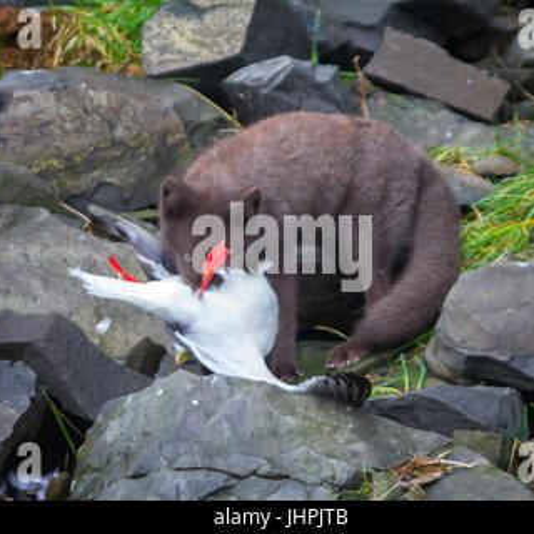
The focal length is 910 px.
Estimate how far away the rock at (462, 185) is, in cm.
565.6
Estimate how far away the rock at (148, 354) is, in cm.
430.5
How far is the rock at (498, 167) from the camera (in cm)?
596.1
